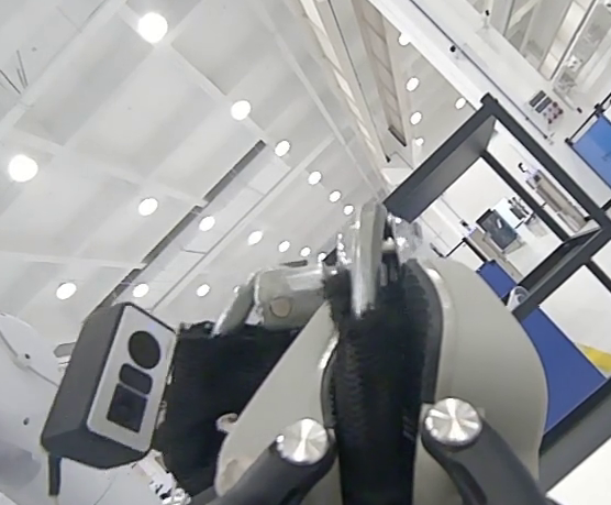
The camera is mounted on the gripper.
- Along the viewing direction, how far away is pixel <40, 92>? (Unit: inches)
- I'd say 127.7 inches.
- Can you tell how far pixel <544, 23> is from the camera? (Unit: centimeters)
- 518.4 centimeters from the camera.
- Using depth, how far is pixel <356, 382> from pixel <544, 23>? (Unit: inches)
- Approximately 239.2 inches.
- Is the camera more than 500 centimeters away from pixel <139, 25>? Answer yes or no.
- no
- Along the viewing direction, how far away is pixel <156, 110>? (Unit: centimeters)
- It's 410.1 centimeters away.
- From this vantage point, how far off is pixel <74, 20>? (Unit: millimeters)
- About 3125 millimeters from the camera.
